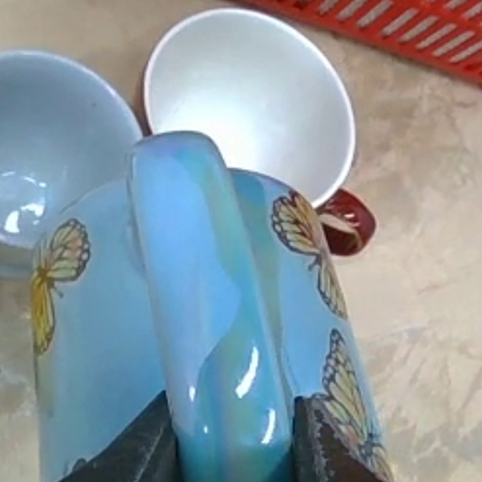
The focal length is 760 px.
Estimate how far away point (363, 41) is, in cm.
50.5
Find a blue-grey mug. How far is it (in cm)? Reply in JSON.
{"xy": [184, 281], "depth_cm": 13.1}
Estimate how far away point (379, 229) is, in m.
0.49
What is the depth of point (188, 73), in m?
0.40
